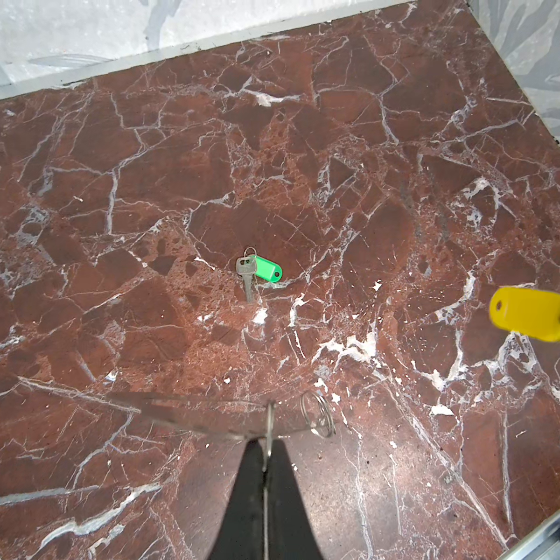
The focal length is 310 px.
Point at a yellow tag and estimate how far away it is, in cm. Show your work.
Location: (528, 311)
Endpoints: (528, 336), (535, 290)
Size in the image = √((535 - 528)² + (336 - 290)²) = 47 px
Physical size ≈ 2.2 cm
Distance from the camera = focal length · physical size / size in the image = 310 · 2.2 / 47 = 14.5 cm
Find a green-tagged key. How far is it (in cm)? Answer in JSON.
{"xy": [267, 269], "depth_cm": 39.0}
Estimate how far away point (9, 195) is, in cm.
37.2
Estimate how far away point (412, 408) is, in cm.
37.6
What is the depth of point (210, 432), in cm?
34.0
